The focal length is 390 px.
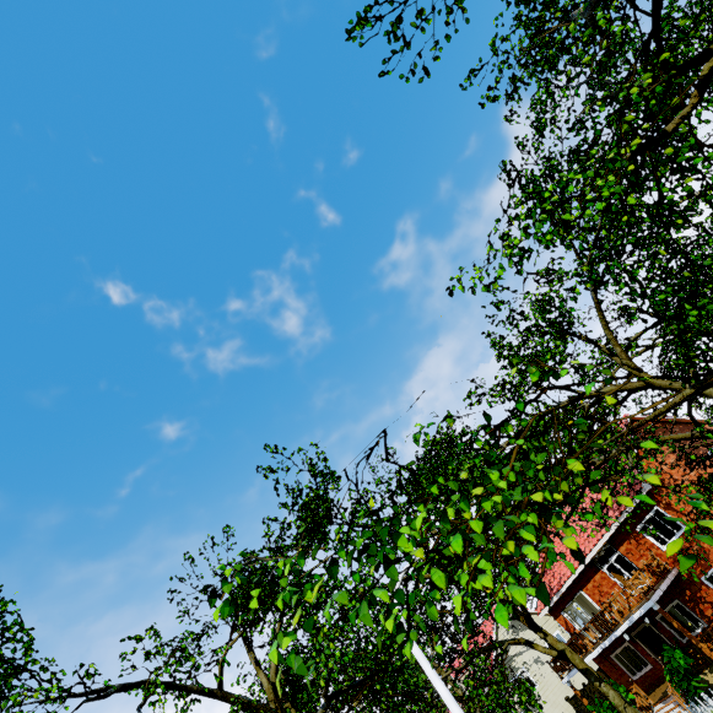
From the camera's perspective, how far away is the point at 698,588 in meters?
20.0

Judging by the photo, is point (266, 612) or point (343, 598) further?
point (266, 612)

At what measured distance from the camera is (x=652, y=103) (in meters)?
6.14

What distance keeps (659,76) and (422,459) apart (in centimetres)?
1659

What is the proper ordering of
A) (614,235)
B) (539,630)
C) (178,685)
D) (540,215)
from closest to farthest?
1. (540,215)
2. (614,235)
3. (178,685)
4. (539,630)

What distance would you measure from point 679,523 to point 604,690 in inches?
361

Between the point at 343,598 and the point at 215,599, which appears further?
the point at 215,599

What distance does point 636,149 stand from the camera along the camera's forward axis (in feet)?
19.1

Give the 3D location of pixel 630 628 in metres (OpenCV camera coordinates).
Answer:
(15.67, 15.65, 23.39)

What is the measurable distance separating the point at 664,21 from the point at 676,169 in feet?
13.0

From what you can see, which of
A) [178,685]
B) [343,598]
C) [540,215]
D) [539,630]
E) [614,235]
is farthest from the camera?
[539,630]

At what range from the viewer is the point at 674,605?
2116 cm

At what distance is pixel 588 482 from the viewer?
3.49 metres

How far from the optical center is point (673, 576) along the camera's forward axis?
20.2 metres

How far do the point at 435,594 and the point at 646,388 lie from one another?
1452 cm

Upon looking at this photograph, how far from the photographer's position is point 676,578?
2074 cm

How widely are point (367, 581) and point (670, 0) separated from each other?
719 inches

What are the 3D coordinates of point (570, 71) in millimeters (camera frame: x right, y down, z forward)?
(3910, -5234, 7299)

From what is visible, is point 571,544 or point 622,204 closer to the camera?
point 571,544

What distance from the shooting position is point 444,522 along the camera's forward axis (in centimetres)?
251

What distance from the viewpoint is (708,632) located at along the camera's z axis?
18.4 metres

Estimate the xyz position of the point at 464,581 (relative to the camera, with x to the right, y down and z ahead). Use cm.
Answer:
(92, 193, 343)

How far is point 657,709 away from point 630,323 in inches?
970
